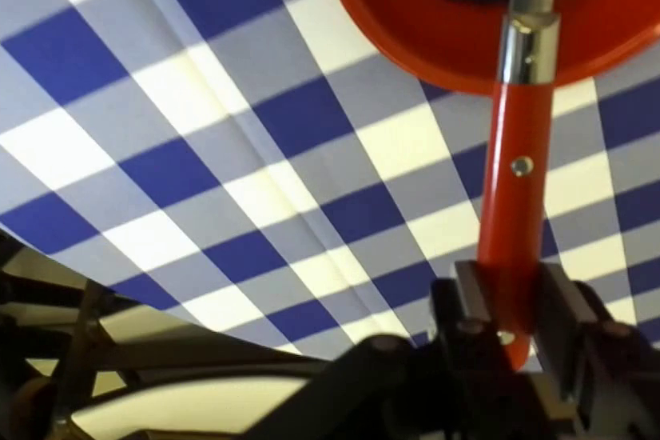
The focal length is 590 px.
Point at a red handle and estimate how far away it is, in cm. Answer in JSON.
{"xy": [522, 101], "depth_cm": 13.9}
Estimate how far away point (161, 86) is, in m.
0.302
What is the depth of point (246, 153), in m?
0.335
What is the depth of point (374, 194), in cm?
36.4
